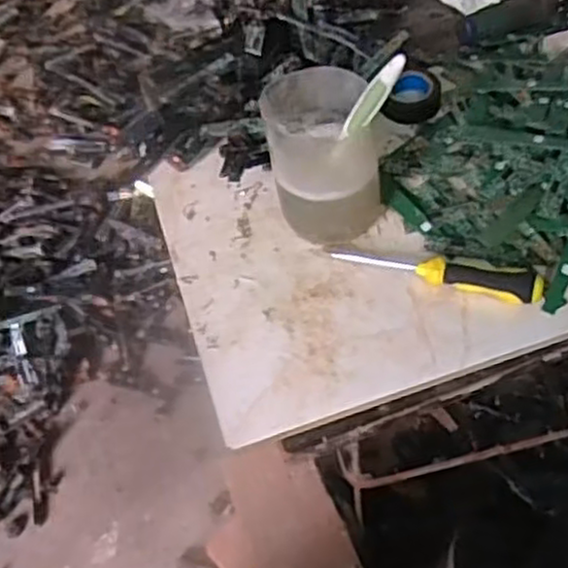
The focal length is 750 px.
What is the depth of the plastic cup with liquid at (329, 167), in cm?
53.5
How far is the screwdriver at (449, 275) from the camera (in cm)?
52.8
